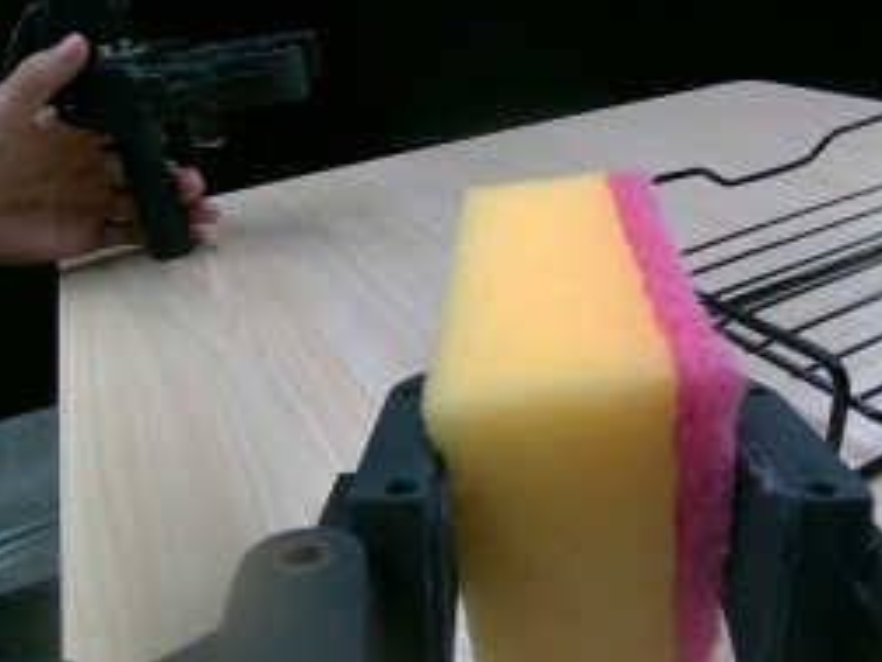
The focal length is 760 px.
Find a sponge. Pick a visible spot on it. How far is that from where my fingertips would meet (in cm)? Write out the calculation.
Where the fingertips would meet: pixel (569, 442), depth: about 11.2 cm
Sponge: pixel (586, 380), depth: about 7.5 cm
Ahead = object depth - fingertip depth = 7.5 - 11.2 = -3.7 cm
Right of the fingertips: about -0.1 cm
Down from the fingertips: about -0.9 cm
Total distance = sqrt(ahead^2 + right^2 + down^2) = sqrt((-3.7)^2 + (-0.1)^2 + (-0.9)^2) = 3.8 cm
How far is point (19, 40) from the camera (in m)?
0.381
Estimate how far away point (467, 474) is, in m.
0.079
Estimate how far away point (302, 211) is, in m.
0.485
